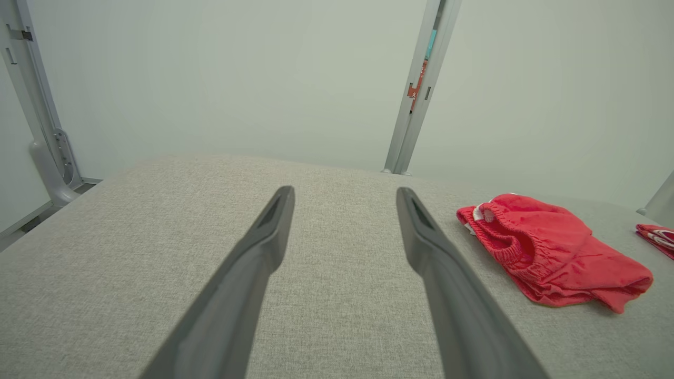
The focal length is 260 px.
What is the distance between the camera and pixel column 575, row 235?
27.8cm.
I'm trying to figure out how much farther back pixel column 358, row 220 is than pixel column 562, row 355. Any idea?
11.5cm.
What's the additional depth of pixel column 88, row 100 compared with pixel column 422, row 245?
60.2cm.
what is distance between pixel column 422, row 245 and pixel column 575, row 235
31.7cm.
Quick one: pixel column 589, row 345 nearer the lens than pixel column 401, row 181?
Yes.
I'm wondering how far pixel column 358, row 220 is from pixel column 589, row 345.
25.0cm.
